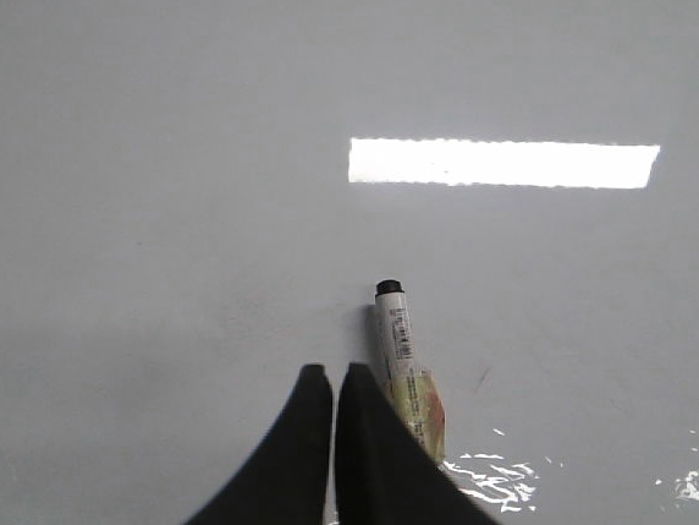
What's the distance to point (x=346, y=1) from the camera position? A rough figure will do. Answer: 38 cm
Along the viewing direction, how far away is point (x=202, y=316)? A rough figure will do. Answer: 32 cm
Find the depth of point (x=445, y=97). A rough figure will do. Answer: 37 cm
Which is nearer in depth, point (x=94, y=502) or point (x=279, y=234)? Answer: point (x=94, y=502)
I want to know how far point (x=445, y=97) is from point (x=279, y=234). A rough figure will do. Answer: 14 cm
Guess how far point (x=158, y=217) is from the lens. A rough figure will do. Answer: 33 cm
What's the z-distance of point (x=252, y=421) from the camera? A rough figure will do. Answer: 31 cm
